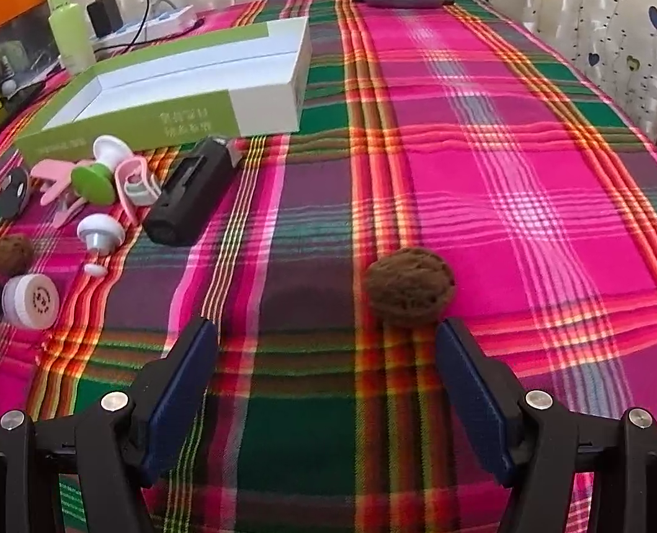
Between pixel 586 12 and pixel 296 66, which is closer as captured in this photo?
pixel 296 66

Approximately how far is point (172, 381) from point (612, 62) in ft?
3.188

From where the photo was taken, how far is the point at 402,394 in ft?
0.396

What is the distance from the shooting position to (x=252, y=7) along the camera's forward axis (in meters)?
0.488

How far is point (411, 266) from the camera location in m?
0.122

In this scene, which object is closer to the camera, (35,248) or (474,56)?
(35,248)

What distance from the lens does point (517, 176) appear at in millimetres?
178

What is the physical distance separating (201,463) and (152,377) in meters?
0.048

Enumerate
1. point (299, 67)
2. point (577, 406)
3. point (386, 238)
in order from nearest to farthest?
point (577, 406) → point (386, 238) → point (299, 67)

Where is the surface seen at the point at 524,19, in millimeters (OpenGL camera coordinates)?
(345, 415, -492)

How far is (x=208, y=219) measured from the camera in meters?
0.184

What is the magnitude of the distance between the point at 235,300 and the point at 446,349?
0.281 feet

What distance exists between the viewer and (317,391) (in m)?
0.125

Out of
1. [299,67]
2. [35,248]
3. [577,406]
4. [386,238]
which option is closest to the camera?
[577,406]

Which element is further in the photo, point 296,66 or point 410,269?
point 296,66

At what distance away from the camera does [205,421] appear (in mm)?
121

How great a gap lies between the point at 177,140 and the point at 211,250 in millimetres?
106

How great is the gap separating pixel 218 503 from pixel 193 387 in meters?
0.046

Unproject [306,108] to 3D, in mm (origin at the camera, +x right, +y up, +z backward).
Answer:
(-15, 107, -244)

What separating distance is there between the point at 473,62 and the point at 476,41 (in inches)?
2.52

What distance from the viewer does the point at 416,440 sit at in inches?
4.34

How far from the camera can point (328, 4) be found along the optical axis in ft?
1.450

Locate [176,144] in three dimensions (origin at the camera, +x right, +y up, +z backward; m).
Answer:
(-0.102, 0.080, -0.231)
